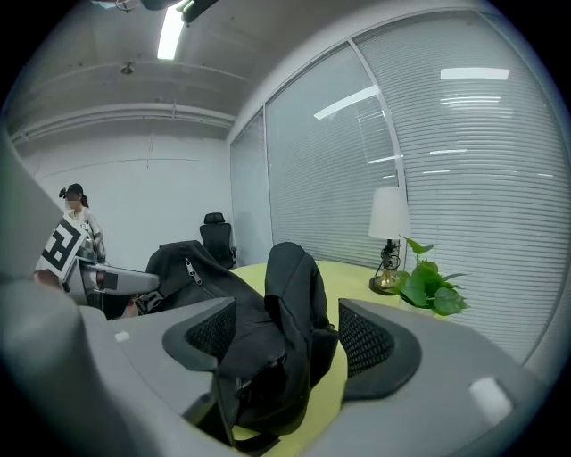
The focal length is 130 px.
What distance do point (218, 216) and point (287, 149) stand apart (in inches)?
64.17

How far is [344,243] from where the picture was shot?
0.810 meters

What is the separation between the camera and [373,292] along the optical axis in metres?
0.448

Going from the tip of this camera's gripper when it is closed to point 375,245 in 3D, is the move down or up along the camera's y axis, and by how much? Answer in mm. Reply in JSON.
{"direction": "down", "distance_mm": 36}

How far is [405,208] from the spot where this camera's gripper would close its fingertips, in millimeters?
504

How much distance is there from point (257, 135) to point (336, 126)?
1081mm

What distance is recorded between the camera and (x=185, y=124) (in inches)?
68.86

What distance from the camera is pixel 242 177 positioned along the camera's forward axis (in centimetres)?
180.1

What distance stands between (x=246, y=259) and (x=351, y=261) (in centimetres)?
154.6

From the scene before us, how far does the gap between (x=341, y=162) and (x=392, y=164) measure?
0.305m

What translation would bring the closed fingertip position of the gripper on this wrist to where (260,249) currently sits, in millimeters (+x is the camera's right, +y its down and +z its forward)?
(-293, 193, 1475)

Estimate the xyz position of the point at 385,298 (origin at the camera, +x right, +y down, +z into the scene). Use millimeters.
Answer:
(362, 253, 391)

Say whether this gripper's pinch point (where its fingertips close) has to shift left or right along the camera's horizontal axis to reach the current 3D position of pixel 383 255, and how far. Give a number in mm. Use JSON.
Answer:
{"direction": "right", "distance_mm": 375}

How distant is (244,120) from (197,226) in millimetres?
1840

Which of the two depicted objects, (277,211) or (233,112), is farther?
(233,112)

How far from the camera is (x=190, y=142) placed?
6.071 feet

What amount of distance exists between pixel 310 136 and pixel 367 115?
440 mm

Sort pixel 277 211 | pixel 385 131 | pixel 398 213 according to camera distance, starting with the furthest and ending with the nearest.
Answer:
pixel 277 211
pixel 385 131
pixel 398 213

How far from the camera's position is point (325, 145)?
32.67 inches

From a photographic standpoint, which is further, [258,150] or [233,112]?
[233,112]

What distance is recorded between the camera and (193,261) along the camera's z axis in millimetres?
234

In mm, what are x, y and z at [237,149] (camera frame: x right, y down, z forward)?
(-763, -1255, 1881)

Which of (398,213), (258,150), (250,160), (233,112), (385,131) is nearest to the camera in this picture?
(398,213)

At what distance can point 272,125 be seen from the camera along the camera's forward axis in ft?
3.977

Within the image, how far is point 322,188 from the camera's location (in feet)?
2.925

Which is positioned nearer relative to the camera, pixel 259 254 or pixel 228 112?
pixel 259 254

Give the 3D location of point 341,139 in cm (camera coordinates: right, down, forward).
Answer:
(35.4, -57.4, 73.8)
